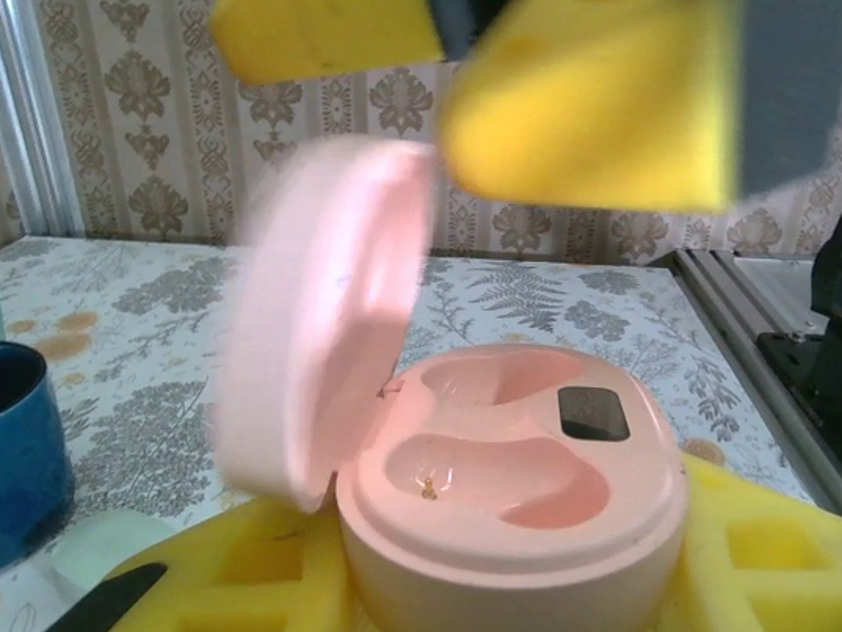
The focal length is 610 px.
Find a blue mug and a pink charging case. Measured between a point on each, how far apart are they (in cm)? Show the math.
Blue mug: pixel (36, 474), depth ≈ 29.5 cm
Pink charging case: pixel (507, 479), depth ≈ 6.7 cm
Offset in the image plane ≈ 24.2 cm
Depth offset = 29.5 - 6.7 = 22.8 cm
Straight-line distance = sqrt(offset in the image plane^2 + depth offset^2) = sqrt(24.2^2 + 22.8^2) = 33.2 cm
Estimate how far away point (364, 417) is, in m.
0.071
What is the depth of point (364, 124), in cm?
67.0
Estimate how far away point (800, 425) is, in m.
0.428
